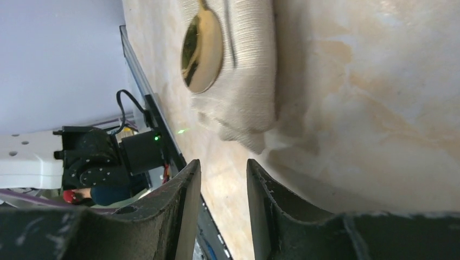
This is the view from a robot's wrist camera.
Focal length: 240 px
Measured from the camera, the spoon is 12.4 cm away.
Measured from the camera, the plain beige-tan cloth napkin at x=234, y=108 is 10.7 cm away.
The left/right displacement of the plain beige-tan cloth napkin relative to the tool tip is 0.6 cm to the right.
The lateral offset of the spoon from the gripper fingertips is 1.0 cm to the left.
